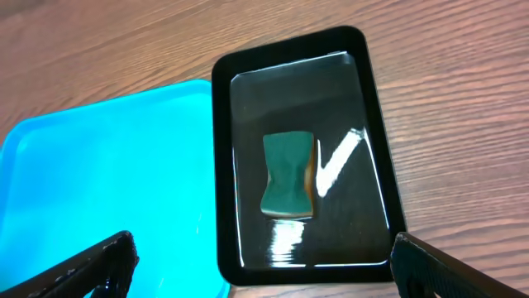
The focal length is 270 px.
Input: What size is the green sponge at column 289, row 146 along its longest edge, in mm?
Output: about 94 millimeters
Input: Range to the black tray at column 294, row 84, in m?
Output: about 0.347 meters
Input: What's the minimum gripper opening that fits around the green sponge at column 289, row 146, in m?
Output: about 0.049 meters
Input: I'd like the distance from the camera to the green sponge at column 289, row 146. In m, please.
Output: about 0.301 meters
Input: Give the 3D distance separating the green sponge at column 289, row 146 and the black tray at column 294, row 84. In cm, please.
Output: about 9.4 centimeters
